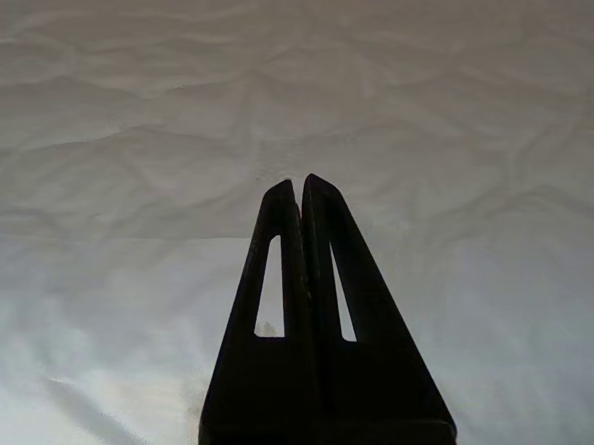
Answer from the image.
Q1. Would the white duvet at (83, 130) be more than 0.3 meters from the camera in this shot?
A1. yes

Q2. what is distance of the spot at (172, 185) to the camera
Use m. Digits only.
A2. 0.494

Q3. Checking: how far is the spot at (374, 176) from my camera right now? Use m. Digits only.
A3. 0.517

